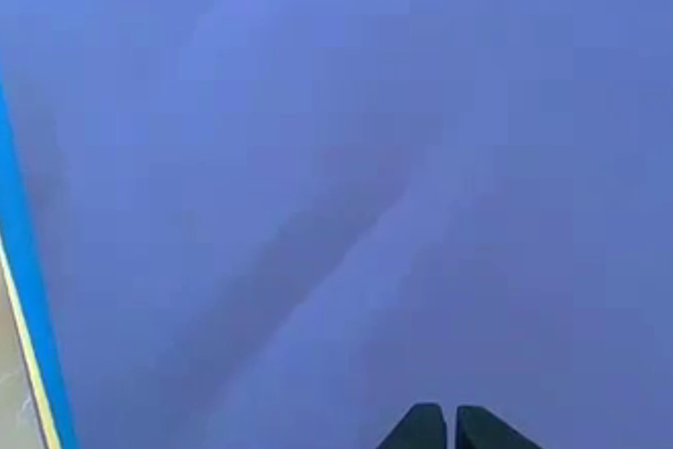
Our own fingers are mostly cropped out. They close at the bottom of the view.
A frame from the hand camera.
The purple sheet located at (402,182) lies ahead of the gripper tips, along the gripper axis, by 11 centimetres.
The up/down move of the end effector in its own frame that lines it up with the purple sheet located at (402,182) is 3 centimetres up.
